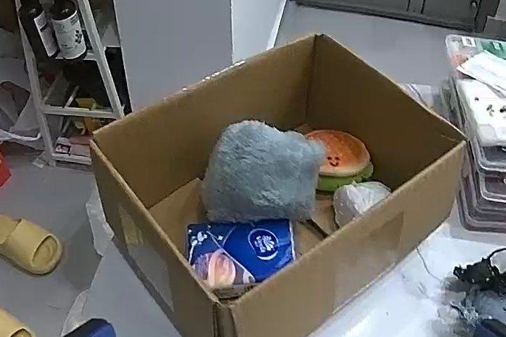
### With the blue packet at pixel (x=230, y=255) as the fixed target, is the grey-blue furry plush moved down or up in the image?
down

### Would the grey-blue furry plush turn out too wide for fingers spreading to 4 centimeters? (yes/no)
Yes

